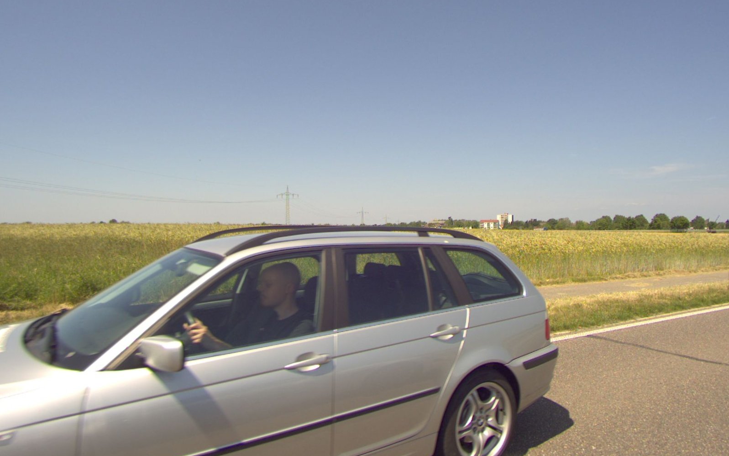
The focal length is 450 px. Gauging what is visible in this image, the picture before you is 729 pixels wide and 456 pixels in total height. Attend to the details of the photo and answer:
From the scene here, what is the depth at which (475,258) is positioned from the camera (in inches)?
135

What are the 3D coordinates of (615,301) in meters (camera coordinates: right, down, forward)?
(2.05, 0.57, 3.71)

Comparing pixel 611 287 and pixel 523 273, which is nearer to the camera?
pixel 523 273

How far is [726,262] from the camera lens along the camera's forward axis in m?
22.7

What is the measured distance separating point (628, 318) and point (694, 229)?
27.2 metres

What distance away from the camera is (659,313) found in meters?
7.70

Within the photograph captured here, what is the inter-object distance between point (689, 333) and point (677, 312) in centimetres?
170

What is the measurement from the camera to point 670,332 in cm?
645

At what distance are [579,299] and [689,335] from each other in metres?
4.21

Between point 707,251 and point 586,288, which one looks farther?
point 707,251

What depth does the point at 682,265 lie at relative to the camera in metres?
20.4

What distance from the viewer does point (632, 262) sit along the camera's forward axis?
20250mm

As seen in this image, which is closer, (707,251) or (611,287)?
(611,287)

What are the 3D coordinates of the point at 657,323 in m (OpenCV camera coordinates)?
(4.44, 1.37, 6.93)

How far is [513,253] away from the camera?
10.8 ft

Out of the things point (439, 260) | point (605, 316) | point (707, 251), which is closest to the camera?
point (439, 260)

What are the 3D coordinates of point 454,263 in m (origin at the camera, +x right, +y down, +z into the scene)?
(0.60, 0.22, 2.91)

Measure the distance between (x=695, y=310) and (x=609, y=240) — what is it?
12.8m

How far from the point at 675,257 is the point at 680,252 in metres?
0.60

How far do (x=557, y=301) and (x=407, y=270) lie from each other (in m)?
1.48

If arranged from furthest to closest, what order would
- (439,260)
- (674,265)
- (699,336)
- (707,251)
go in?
(707,251), (674,265), (699,336), (439,260)

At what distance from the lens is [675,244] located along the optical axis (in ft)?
73.7

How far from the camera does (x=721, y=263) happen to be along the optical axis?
2219 cm
